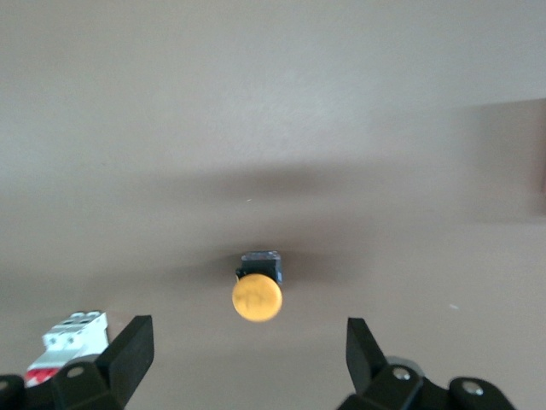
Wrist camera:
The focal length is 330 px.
The yellow button measures 4 cm across.
The yellow button has a depth from the camera of 26 cm.
